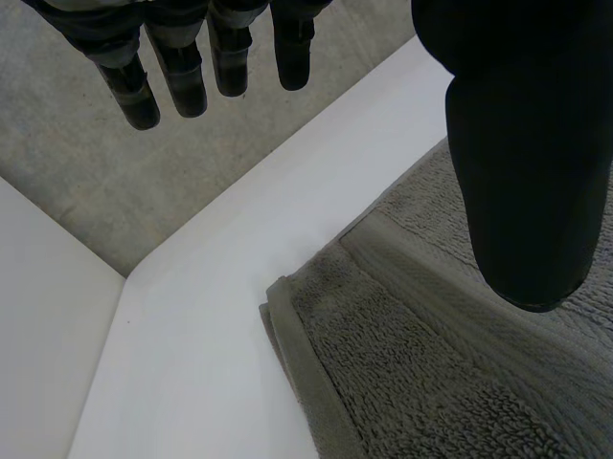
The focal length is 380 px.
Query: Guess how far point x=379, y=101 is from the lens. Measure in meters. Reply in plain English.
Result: From the lens, point x=379, y=101 is about 0.503 meters away.
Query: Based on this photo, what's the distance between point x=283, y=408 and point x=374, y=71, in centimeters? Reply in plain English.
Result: Taking depth into account, point x=283, y=408 and point x=374, y=71 are 58.9 centimeters apart.
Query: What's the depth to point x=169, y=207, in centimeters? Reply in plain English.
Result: The z-distance from the camera to point x=169, y=207 is 64.5 centimeters.
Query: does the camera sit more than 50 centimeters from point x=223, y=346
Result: nope
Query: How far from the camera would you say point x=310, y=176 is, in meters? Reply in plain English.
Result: In this image, the depth of point x=310, y=176 is roughly 0.452 meters.
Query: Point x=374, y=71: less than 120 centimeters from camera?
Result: yep
